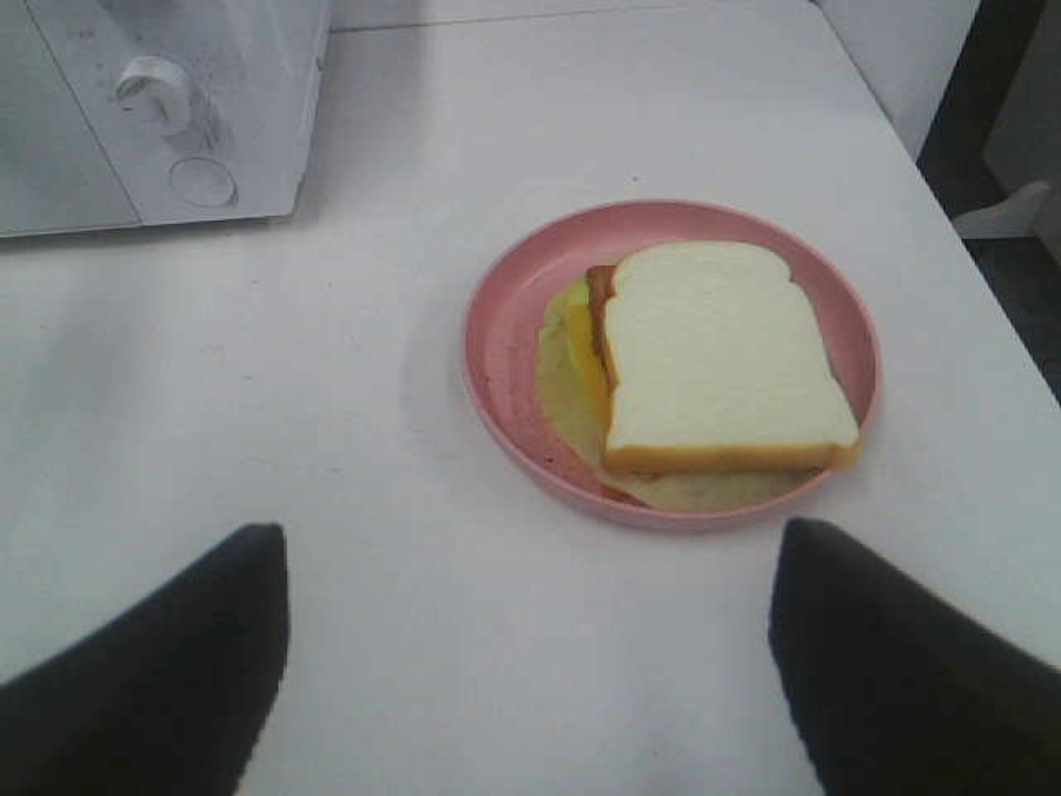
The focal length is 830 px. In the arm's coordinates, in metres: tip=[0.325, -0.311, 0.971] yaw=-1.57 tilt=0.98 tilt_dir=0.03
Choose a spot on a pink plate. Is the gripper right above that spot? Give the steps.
Pink plate: at (503, 322)
Going straight down, the gripper lands: below the image
Error right in the image ≈ -0.019 m
Error up in the image ≈ 0.243 m
Image right, in the arm's axes = (cos(yaw), sin(yaw)) = (cos(-1.57), sin(-1.57)) = (0.001, -1.000)
Image up, in the arm's axes = (-sin(yaw), cos(yaw)) = (1.000, 0.001)
Move = error right · image right + error up · image up = -0.019 · (0.001, -1.000) + 0.243 · (1.000, 0.001) = (0.243, 0.019) m
Goal = tip + move = (0.325, -0.311) + (0.243, 0.019) = (0.568, -0.292) m
Length of the move = √(0.243² + 0.019²) = 0.244 m
Lined up (within 0.02 m)? 0.244 ≥ 0.02, so no
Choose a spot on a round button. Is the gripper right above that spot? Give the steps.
Round button: at (201, 181)
Going straight down, the gripper lands: below the image
Error right in the image ≈ -0.195 m
Error up in the image ≈ 0.329 m
Image right, in the arm's axes = (cos(yaw), sin(yaw)) = (cos(-1.57), sin(-1.57)) = (0.001, -1.000)
Image up, in the arm's axes = (-sin(yaw), cos(yaw)) = (1.000, 0.001)
Move = error right · image right + error up · image up = -0.195 · (0.001, -1.000) + 0.329 · (1.000, 0.001) = (0.329, 0.195) m
Goal = tip + move = (0.325, -0.311) + (0.329, 0.195) = (0.654, -0.116) m
Length of the move = √(0.329² + 0.195²) = 0.382 m
Lined up (within 0.02 m)? 0.382 ≥ 0.02, so no
